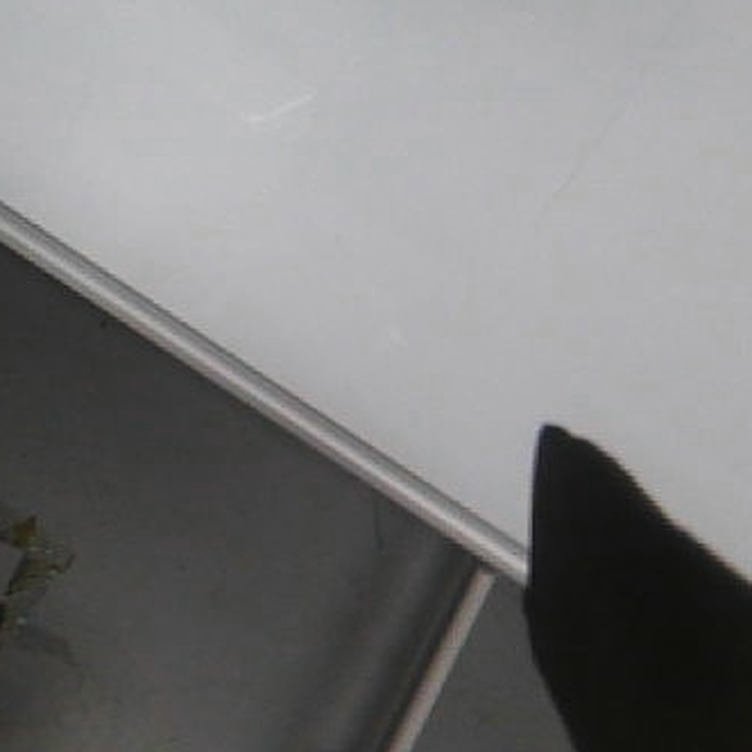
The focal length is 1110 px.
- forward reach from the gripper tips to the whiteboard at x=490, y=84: 25.0 centimetres.
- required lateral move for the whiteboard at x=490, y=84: Right.
